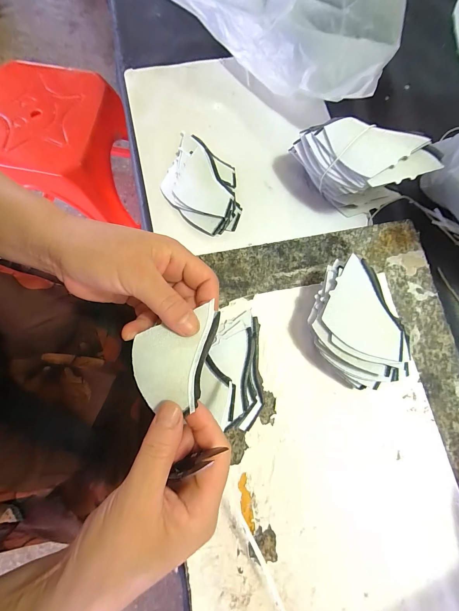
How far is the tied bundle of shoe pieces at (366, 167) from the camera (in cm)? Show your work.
Opposite edges: (328, 201), (430, 139)
Actual span: about 13.2 cm
Span in the image = sqrt((430 - 328)^2 + (201 - 139)^2) = 119 px
Focal length: about 270 px
Distance = focal length * actual span / span in the image = 270 * 13.2 / 119 = 29.9 cm
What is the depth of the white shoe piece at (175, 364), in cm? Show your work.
Opposite edges: (213, 300), (184, 415)
Actual span: about 8.8 cm
Span in the image = sqrt((213 - 184)^2 + (415 - 300)^2) = 119 px
Distance = focal length * actual span / span in the image = 270 * 8.8 / 119 = 20.0 cm
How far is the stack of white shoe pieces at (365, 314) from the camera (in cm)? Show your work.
Opposite edges: (335, 260), (393, 382)
Actual span: about 12.6 cm
Span in the image = sqrt((393 - 335)^2 + (382 - 260)^2) = 135 px
Distance = focal length * actual span / span in the image = 270 * 12.6 / 135 = 25.2 cm
